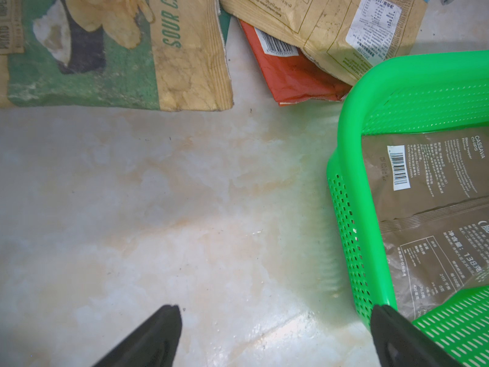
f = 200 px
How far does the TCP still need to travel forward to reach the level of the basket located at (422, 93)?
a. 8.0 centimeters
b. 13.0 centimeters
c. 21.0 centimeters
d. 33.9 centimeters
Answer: b.
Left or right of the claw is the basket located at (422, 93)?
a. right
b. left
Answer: a.
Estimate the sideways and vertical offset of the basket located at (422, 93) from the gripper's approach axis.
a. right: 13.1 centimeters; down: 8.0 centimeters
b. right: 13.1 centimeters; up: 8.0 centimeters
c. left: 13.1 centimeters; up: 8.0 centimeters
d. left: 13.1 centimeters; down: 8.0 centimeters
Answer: b.
